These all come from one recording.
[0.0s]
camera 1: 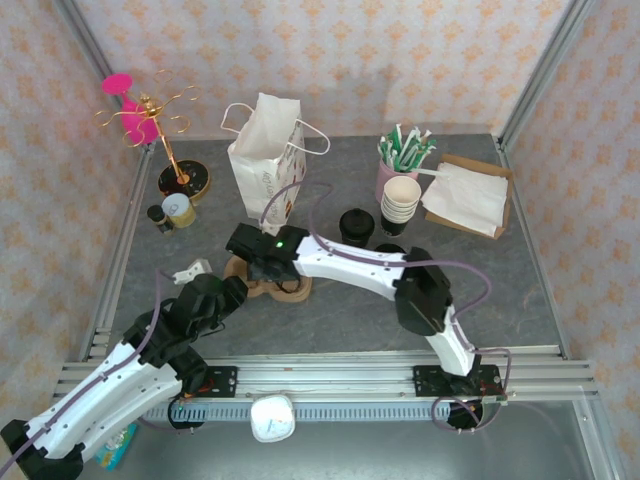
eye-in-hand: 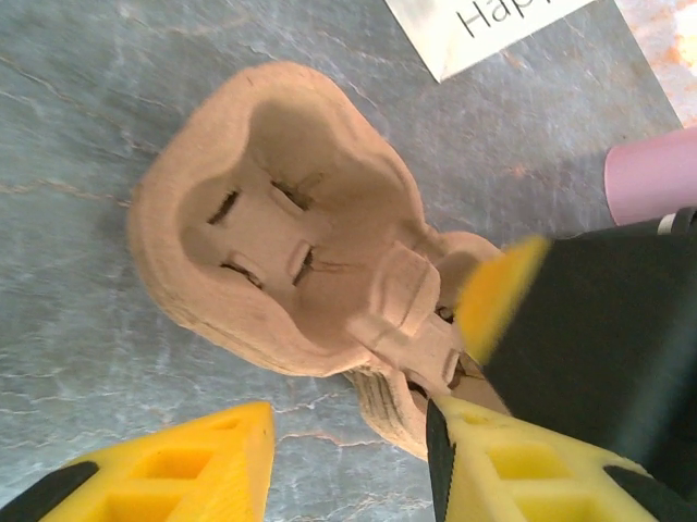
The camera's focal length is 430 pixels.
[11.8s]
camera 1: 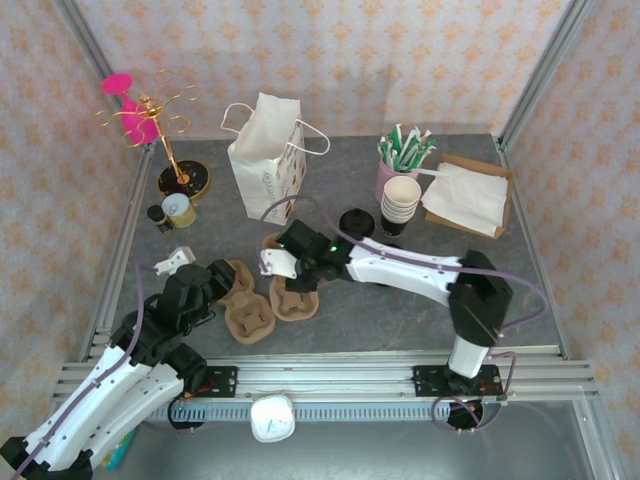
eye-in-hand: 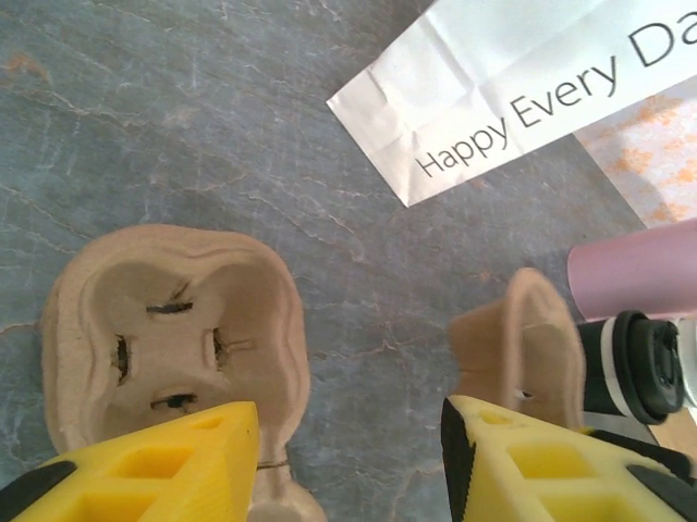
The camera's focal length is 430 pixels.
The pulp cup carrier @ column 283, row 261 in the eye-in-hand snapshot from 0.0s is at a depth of 19.5 cm.
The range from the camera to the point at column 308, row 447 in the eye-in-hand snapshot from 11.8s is 26.5 cm.
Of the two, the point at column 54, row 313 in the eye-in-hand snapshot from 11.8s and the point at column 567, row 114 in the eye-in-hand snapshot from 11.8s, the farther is the point at column 567, row 114 in the eye-in-hand snapshot from 11.8s.
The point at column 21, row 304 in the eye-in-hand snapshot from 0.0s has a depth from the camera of 15.4 cm.
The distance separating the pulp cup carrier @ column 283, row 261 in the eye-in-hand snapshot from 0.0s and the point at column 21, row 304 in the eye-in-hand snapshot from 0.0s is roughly 10.0 cm.
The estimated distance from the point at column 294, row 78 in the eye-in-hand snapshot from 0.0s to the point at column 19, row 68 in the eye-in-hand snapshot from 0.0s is 10.4 cm.
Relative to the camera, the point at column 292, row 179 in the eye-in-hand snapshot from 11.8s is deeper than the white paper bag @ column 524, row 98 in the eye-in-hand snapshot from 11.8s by 4.4 cm.
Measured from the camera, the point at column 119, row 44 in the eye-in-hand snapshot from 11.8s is 24.9 cm away.
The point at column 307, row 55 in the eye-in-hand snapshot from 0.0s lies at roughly 24.2 cm from the camera.
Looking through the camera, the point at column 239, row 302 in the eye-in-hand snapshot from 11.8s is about 21.1 cm away.
